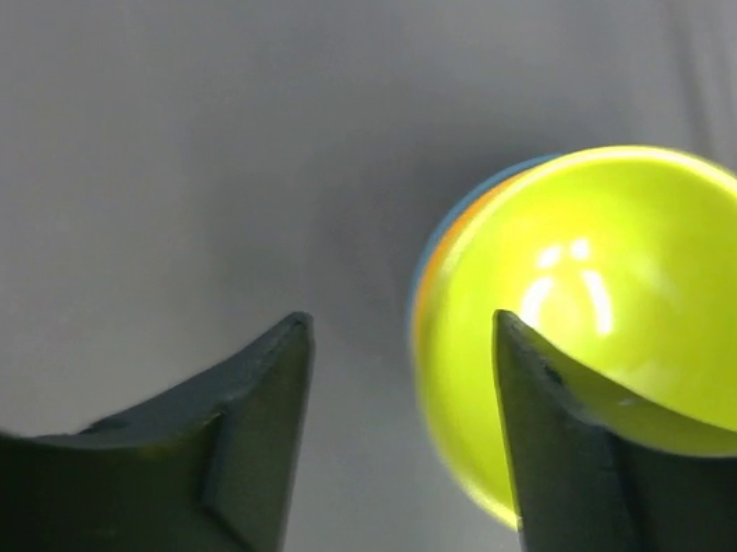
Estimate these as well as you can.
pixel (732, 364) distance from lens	163 mm.
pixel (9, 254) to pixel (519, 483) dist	227 mm.
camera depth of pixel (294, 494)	237 mm.
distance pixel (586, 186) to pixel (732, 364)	72 mm.
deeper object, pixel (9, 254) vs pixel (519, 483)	Pixel (9, 254).
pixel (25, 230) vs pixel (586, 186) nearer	Pixel (586, 186).
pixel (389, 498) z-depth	235 mm.
